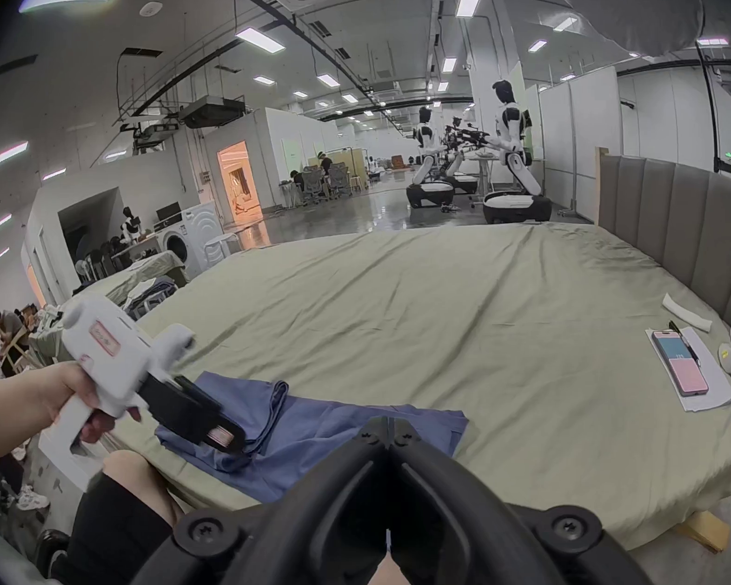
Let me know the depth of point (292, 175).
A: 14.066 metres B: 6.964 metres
B
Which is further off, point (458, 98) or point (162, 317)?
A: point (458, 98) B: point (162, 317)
A
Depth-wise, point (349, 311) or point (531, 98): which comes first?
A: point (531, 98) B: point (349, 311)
B
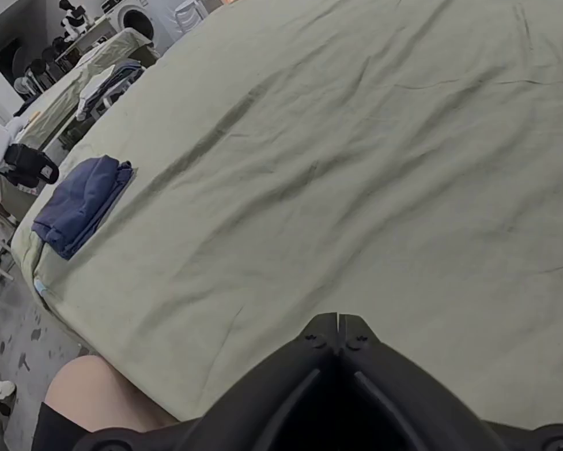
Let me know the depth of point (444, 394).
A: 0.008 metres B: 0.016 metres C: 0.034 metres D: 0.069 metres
D
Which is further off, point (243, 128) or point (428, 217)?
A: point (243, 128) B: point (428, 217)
A
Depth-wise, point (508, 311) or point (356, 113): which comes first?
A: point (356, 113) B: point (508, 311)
B
